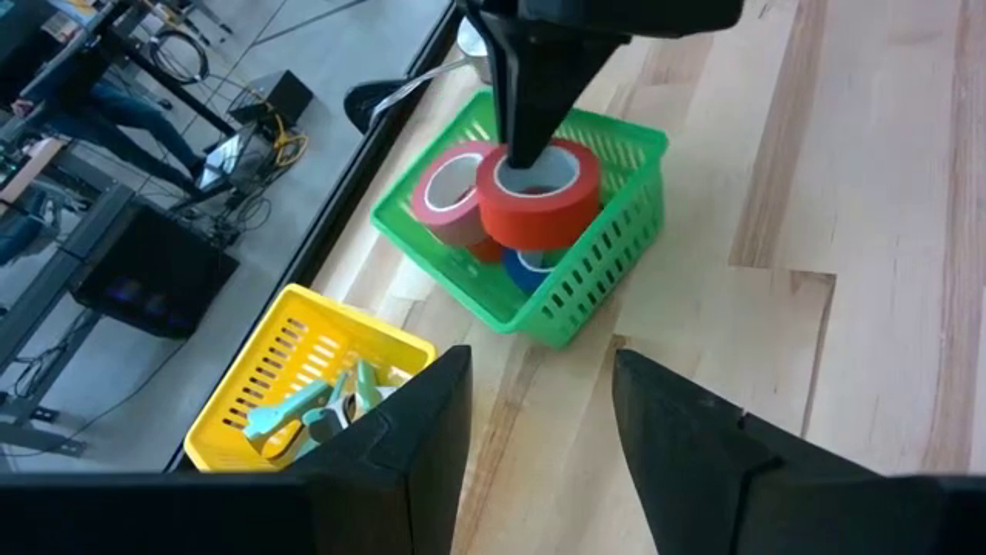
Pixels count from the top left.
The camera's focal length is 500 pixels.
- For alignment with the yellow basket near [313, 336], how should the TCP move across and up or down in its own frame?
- It's 13.4 centimeters left and 9.2 centimeters down.
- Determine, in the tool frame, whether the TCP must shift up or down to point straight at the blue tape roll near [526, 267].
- Move down.
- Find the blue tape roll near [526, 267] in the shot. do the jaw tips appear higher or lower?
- In the shot, the jaw tips appear lower than the blue tape roll near [526, 267].
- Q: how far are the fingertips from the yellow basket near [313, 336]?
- The yellow basket near [313, 336] is 26.2 centimeters away.
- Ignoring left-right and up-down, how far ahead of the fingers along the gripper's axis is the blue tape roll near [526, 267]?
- Estimated 16.1 centimeters.
